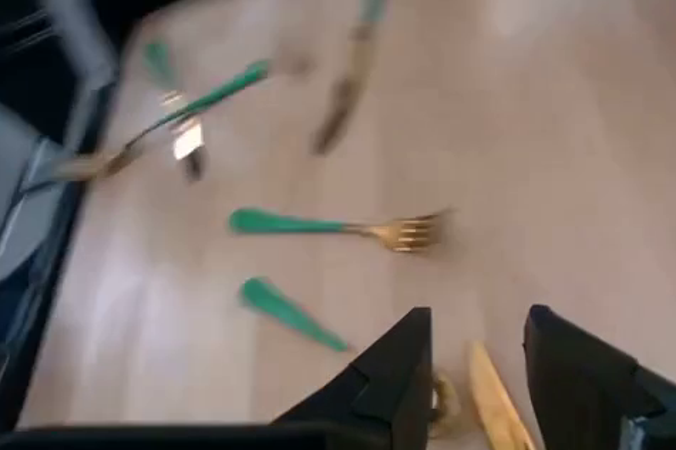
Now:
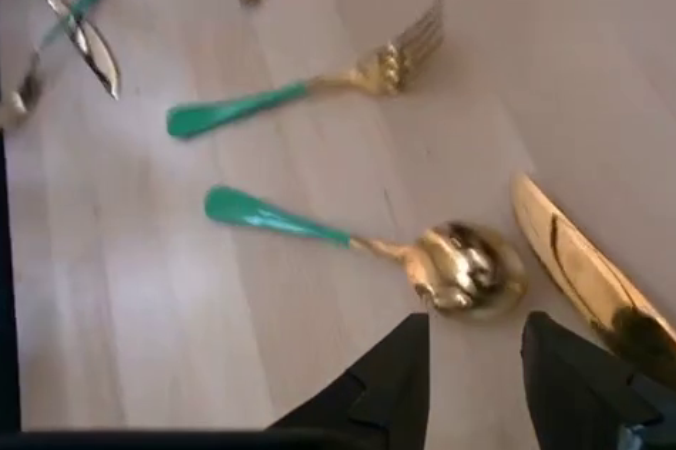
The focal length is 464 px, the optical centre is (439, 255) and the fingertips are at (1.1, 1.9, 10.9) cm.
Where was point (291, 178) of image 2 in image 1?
[313, 290]
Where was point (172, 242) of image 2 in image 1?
[206, 309]
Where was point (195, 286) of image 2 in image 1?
[214, 349]
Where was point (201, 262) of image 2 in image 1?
[225, 332]
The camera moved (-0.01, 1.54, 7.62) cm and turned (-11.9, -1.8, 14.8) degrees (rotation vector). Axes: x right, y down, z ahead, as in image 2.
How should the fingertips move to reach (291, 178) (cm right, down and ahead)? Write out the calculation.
In image 1: (313, 290)
Lens distortion: small
Corrected for the turn = (313, 290) rotated by (11.9, 1.8, -14.8) degrees = (329, 223)
Shift in y = 223 - 178 = 45 px
Pixels from centre = 223 - 255 = -32 px
Depth = (focal length · move down - pixels from centre · move ahead) / shift = (464 · 1.54 - (-32) · 7.62) / 45 = (714.56 - (-243.84)) / 45 = 958.4 / 45 = 21.3 cm
Right of the camera = (x - centre x) · depth / focal length = (291 - 439) · 21.3 / 464 = -6.8 cm
Down from the camera = (y - centre y) · depth / focal length = (178 - 255) · 21.3 / 464 = -3.5 cm
From the fingertips = (right, down, depth) - fingertips = (-6.8, -3.5, 21.3) - (1.1, 1.9, 10.9) = (-7.9, -5.4, 10.4) cm
Between the fingers? no
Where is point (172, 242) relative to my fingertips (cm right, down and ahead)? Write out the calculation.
In image 1: (206, 309)
Lens distortion: small
Corrected for the turn = (206, 309) rotated by (11.9, 1.8, -14.8) degrees = (236, 268)
Shift in x = 236 - 172 = 64 px
Pixels from centre = 236 - 439 = -203 px
Depth = (focal length · move right - pixels from centre · move ahead) / shift = (464 · (-0.01) - (-203) · 7.62) / 64 = (-4.64 - (-1546.86)) / 64 = 1542.22 / 64 = 24.1 cm
Right of the camera ≈ -14.0 cm
Down from the camera ≈ -0.7 cm
From the fingertips = (right, down, depth) - fingertips = (-14.0, -0.7, 24.1) - (1.1, 1.9, 10.9) = (-15.1, -2.6, 13.2) cm
Between the fingers? no
